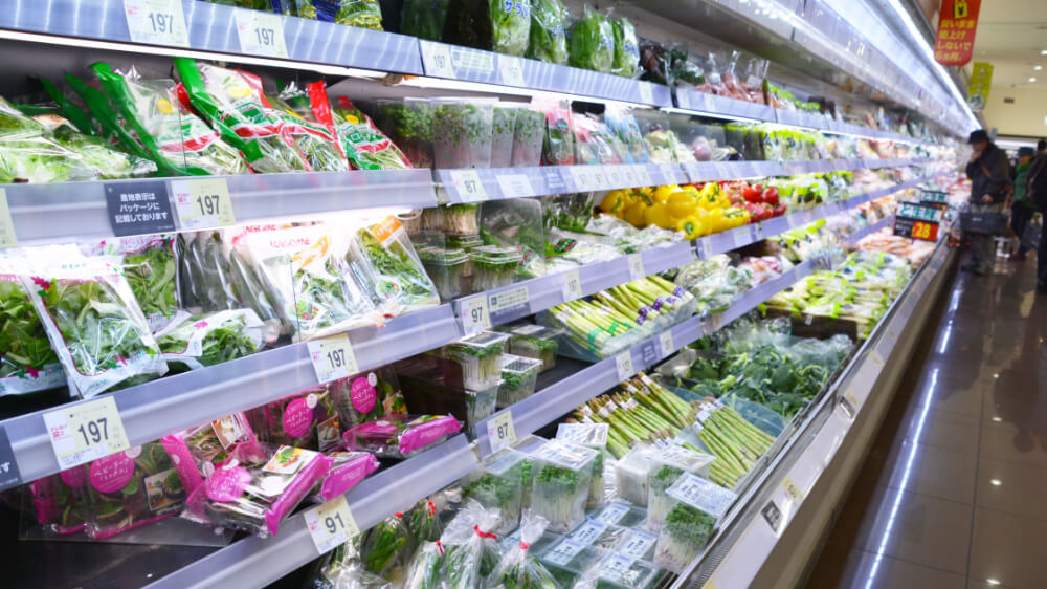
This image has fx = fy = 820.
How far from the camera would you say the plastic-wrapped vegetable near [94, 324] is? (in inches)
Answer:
about 43 inches
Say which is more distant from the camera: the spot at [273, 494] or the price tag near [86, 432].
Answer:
the spot at [273, 494]
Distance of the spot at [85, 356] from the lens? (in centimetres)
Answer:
about 104 centimetres
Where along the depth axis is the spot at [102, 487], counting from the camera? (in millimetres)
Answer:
about 1221 millimetres
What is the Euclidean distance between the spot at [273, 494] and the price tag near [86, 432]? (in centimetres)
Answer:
about 30 centimetres
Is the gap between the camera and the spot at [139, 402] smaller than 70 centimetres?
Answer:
no
